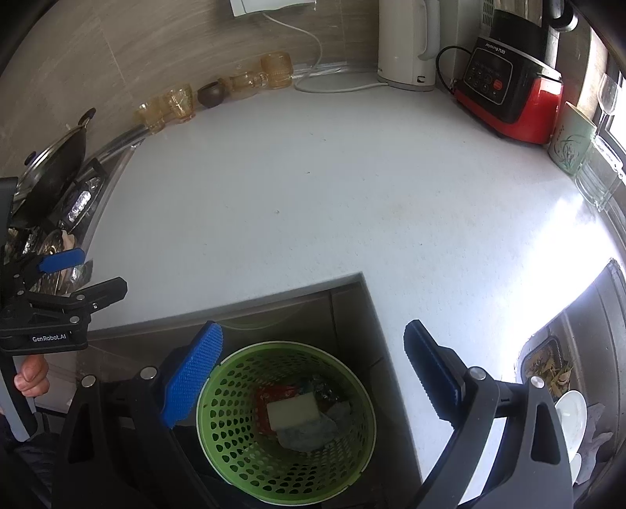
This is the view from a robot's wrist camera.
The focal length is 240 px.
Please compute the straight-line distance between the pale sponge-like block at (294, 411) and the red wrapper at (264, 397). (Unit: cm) Estimated: 8.0 cm.
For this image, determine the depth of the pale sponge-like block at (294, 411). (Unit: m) Depth: 0.401 m.
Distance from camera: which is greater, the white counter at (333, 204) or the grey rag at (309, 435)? I'd go with the grey rag.
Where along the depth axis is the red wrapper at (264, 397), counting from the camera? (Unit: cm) The red wrapper at (264, 397) sits about 44.7 cm away.
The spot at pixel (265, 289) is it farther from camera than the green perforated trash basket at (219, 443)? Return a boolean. False
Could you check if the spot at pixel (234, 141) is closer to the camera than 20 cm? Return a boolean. False
